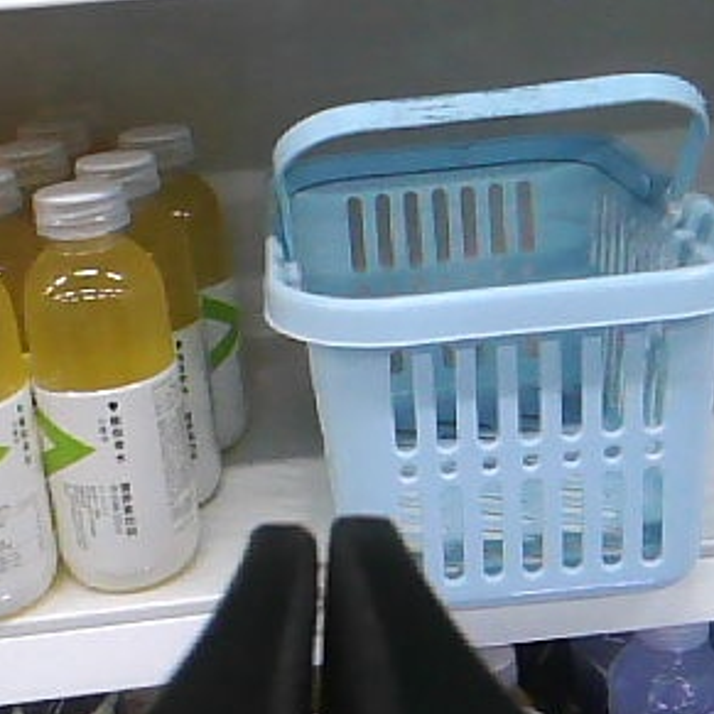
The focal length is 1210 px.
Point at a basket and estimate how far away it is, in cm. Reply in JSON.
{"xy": [506, 303], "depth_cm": 44.5}
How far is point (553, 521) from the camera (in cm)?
49.9
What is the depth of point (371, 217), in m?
0.700
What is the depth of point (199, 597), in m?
0.549
